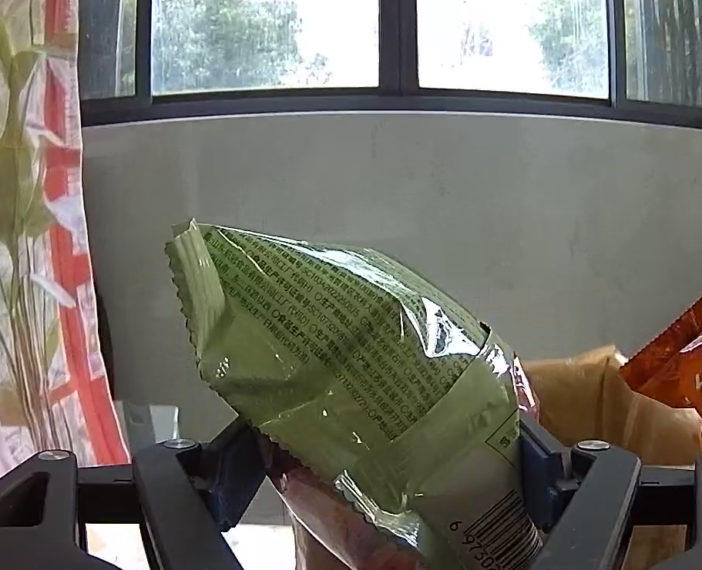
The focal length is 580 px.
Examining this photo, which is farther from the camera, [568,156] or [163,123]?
[568,156]

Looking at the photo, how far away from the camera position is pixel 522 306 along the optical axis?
5.411 feet

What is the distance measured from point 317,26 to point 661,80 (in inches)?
47.36

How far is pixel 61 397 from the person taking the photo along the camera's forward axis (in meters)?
0.70

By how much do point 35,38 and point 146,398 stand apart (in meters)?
1.13

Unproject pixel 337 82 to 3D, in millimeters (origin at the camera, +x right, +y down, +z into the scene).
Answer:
(-42, -579, 1588)

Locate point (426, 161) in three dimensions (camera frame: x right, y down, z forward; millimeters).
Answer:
(200, -331, 1514)

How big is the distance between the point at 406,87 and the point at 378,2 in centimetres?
27.0

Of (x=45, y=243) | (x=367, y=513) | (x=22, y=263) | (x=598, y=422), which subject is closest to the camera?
(x=367, y=513)

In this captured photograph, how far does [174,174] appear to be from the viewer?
1.44 meters

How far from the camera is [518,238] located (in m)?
1.60

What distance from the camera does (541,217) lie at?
62.66 inches

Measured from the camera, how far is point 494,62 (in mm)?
1625

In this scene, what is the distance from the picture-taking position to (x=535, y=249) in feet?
5.29

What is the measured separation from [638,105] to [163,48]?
1492 millimetres

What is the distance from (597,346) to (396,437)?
179.3cm

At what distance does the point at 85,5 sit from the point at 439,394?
1.81 metres

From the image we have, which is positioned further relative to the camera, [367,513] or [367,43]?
[367,43]

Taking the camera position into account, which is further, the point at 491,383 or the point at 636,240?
the point at 636,240

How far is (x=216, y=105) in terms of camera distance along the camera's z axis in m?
1.52

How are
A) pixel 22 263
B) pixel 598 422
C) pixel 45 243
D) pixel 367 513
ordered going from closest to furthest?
pixel 367 513 → pixel 598 422 → pixel 22 263 → pixel 45 243

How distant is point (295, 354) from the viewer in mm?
109

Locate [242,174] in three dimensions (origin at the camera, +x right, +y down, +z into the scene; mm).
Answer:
(-283, -285, 1461)
